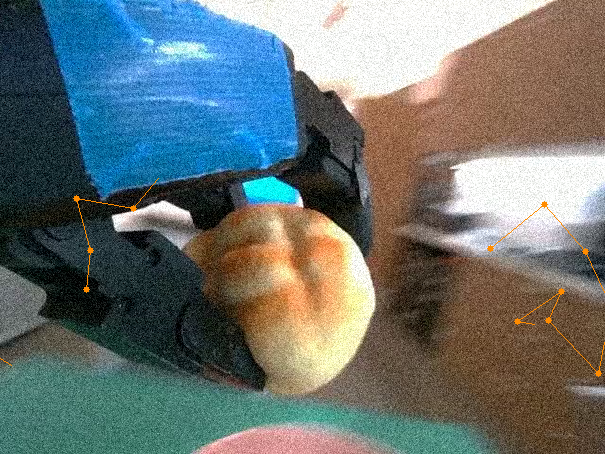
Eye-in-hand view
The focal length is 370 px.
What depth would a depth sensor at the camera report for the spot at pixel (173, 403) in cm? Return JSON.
{"estimate_cm": 41.5}
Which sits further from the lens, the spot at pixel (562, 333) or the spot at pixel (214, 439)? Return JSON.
{"estimate": "spot at pixel (562, 333)"}
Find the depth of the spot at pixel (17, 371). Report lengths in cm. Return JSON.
{"estimate_cm": 40.5}
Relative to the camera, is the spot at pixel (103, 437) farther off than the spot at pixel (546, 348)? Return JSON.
{"estimate": false}
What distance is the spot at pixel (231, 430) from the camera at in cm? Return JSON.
{"estimate_cm": 39.4}
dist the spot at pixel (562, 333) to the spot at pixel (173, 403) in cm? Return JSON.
{"estimate_cm": 185.5}
